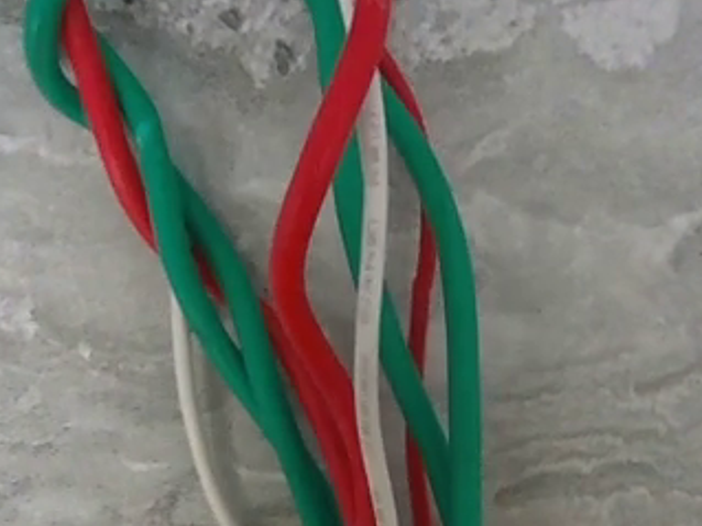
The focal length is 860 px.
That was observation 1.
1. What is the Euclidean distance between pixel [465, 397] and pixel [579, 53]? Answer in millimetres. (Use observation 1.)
Pixel [465, 397] and pixel [579, 53] sit about 38mm from each other.
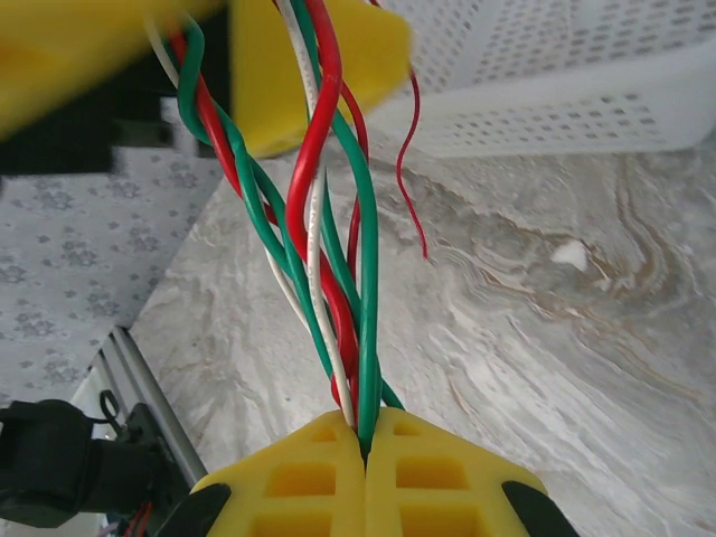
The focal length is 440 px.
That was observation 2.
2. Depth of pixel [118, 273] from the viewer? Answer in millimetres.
In this image, the depth of pixel [118, 273] is roughly 658mm.
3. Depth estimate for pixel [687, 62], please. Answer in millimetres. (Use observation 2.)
The camera sees pixel [687, 62] at a depth of 158mm.
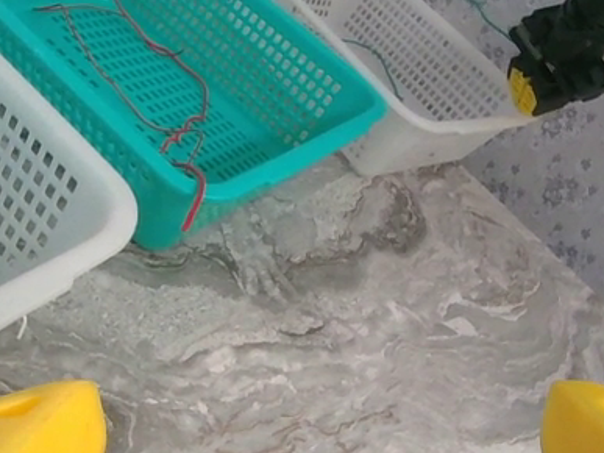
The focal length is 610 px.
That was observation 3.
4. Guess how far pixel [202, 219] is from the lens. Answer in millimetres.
From the viewpoint of this photo, pixel [202, 219] is 436mm away.
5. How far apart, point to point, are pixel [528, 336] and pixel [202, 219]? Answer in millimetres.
The distance from pixel [528, 336] to pixel [202, 219] is 333mm.
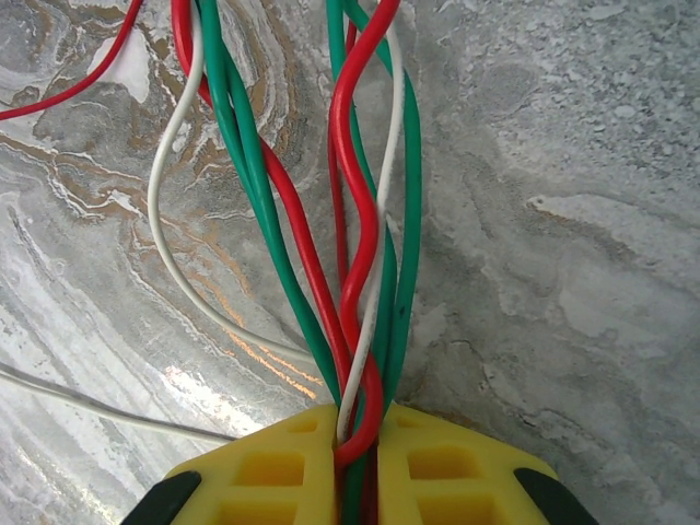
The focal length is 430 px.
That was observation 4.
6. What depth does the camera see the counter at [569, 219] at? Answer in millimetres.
In camera coordinates, the counter at [569, 219] has a depth of 85mm.
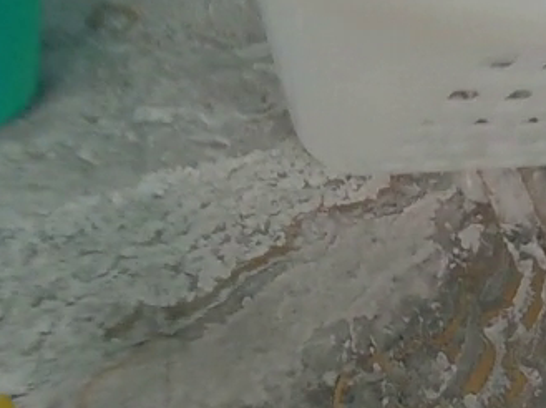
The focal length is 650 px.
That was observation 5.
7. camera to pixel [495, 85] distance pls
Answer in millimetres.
The distance from the camera to pixel [495, 85] is 101mm.
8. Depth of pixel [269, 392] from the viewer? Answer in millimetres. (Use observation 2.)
The distance from the camera to pixel [269, 392] is 385mm.
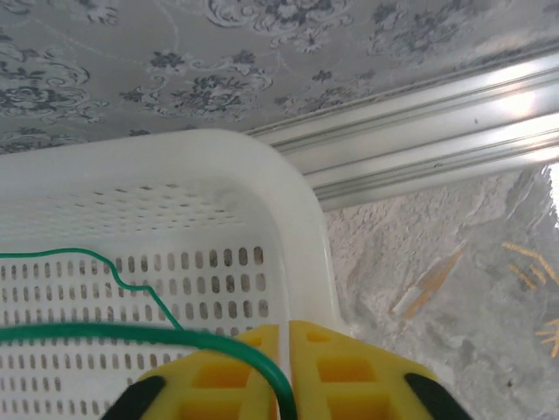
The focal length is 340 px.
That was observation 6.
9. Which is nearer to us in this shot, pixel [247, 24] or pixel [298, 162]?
When pixel [247, 24] and pixel [298, 162] are compared by distance to the camera, the closer is pixel [247, 24].
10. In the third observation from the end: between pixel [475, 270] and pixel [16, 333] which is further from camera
As for pixel [475, 270] and pixel [16, 333], the farther away is pixel [16, 333].
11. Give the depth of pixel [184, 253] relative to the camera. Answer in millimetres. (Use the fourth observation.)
The distance between the lens and pixel [184, 253] is 107mm.
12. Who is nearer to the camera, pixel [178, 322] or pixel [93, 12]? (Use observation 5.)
Of pixel [93, 12] and pixel [178, 322], the one nearer the lens is pixel [178, 322].
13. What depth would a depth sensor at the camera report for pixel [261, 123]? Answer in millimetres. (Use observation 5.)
Pixel [261, 123] lies at roughly 180mm from the camera.
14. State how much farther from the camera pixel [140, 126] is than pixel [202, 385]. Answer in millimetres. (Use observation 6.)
From the camera, pixel [140, 126] is more distant than pixel [202, 385] by 129mm.
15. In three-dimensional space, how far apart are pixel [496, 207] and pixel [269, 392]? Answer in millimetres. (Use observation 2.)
The actual distance between pixel [496, 207] and pixel [269, 392] is close to 245mm.
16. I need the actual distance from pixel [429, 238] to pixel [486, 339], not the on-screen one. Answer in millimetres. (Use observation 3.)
distance from pixel [429, 238] to pixel [486, 339] is roughly 116mm
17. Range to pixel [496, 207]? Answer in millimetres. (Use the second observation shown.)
Pixel [496, 207] sits 315mm from the camera.
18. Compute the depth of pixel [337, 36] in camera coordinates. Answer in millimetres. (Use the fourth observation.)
Relative to the camera, pixel [337, 36] sits at a depth of 93mm.
